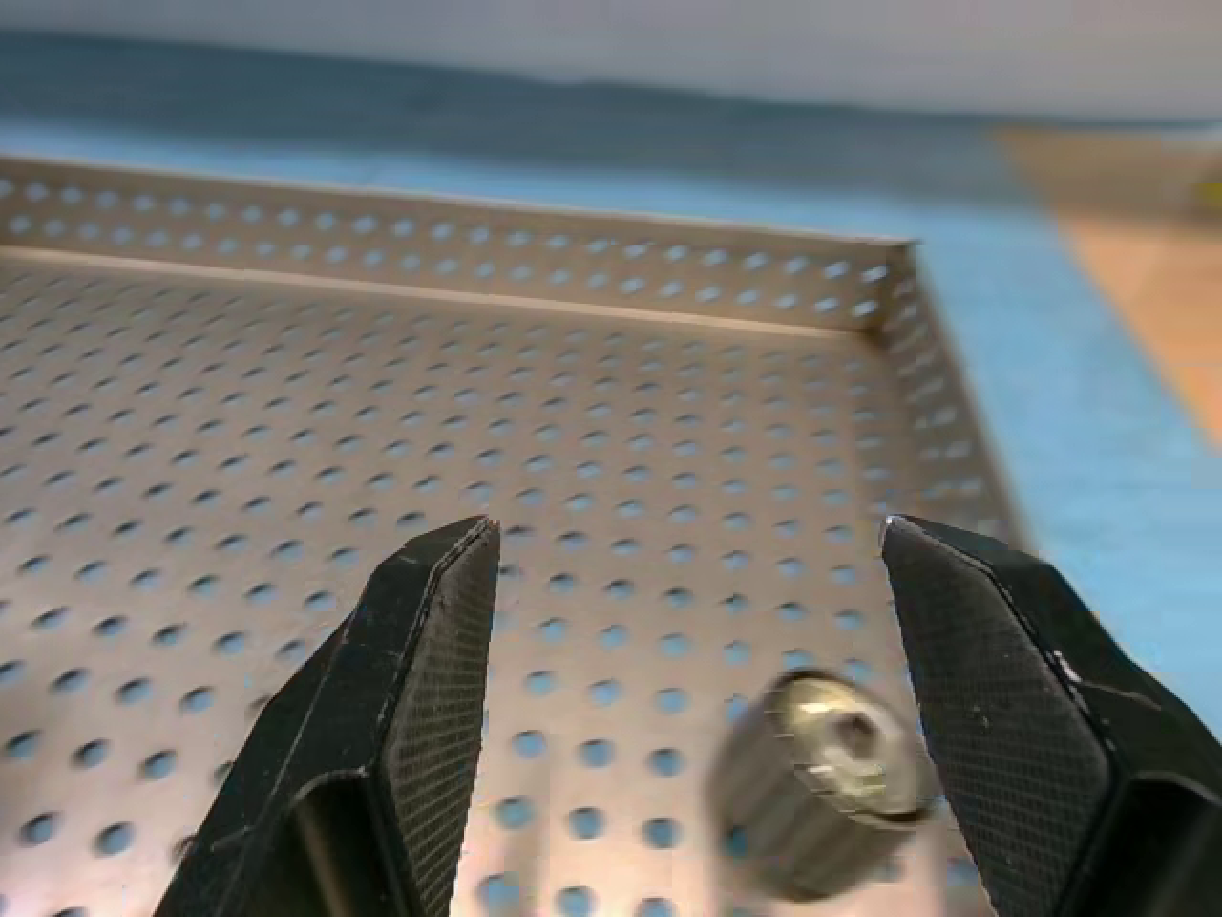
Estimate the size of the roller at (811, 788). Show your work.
Real size: about 4.0 cm
Opposite edges: (747, 853), (890, 710)
Apparent size = sqrt((890 - 747)^2 + (853 - 710)^2) = 202 px
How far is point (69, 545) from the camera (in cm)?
19.7
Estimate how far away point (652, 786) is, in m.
0.155
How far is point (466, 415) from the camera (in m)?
0.245
